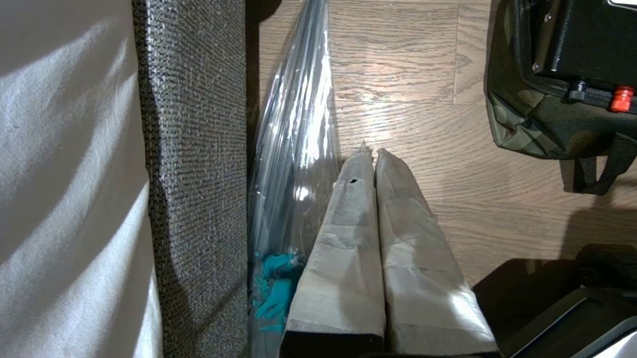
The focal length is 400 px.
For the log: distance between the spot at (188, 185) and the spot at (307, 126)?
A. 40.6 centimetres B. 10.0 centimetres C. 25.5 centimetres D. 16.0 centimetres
C
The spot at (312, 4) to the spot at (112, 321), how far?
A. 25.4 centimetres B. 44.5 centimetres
B
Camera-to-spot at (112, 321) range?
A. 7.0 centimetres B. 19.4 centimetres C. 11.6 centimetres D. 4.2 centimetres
B
